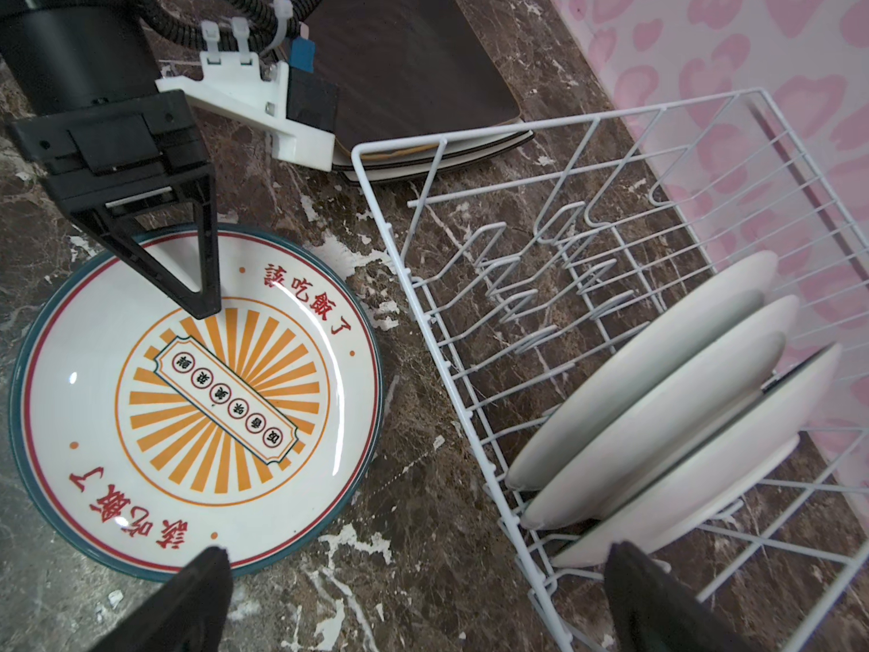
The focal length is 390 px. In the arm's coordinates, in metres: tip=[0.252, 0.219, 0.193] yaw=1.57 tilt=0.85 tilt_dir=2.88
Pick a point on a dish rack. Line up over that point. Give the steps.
Dish rack: pixel (533, 288)
Spot straight below the gripper: (335, 520)
Gap right in the image: about 0.176 m
Gap up in the image: about 0.188 m
Image right, in the arm's axes = (cos(yaw), sin(yaw)) = (cos(1.57), sin(1.57)) = (0.001, 1.000)
Image up, in the arm's axes = (-sin(yaw), cos(yaw)) = (-1.000, 0.001)
Move = gap right * image right + gap up * image up = 0.176 * (0.001, 1.000) + 0.188 * (-1.000, 0.001) = (-0.188, 0.176) m
New position = tip + move = (0.252, 0.219) + (-0.188, 0.176) = (0.064, 0.395) m
Length of the move = sqrt((-0.188)^2 + 0.176^2) = 0.258 m
Lined up before the move (within 0.02 m)? 0.258 >= 0.02, so no
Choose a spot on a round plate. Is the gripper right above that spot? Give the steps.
Round plate: pixel (196, 434)
Spot straight below the gripper: (335, 520)
Gap right in the image: about -0.091 m
Gap up in the image: about 0.050 m
Image right, in the arm's axes = (cos(yaw), sin(yaw)) = (cos(1.57), sin(1.57)) = (0.001, 1.000)
Image up, in the arm's axes = (-sin(yaw), cos(yaw)) = (-1.000, 0.001)
Move = gap right * image right + gap up * image up = -0.091 * (0.001, 1.000) + 0.050 * (-1.000, 0.001) = (-0.050, -0.091) m
New position = tip + move = (0.252, 0.219) + (-0.050, -0.091) = (0.202, 0.128) m
Length of the move = sqrt((-0.050)^2 + (-0.091)^2) = 0.104 m
Lined up (within 0.02 m)? 0.104 >= 0.02, so no
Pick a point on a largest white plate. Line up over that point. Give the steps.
Largest white plate: pixel (728, 297)
Spot straight below the gripper: (335, 520)
Gap right in the image: about 0.147 m
Gap up in the image: about 0.091 m
Image right, in the arm's axes = (cos(yaw), sin(yaw)) = (cos(1.57), sin(1.57)) = (0.001, 1.000)
Image up, in the arm's axes = (-sin(yaw), cos(yaw)) = (-1.000, 0.001)
Move = gap right * image right + gap up * image up = 0.147 * (0.001, 1.000) + 0.091 * (-1.000, 0.001) = (-0.091, 0.147) m
New position = tip + move = (0.252, 0.219) + (-0.091, 0.147) = (0.161, 0.366) m
Length of the move = sqrt((-0.091)^2 + 0.147^2) = 0.173 m
Lined up before the move (within 0.02 m)? 0.173 >= 0.02, so no
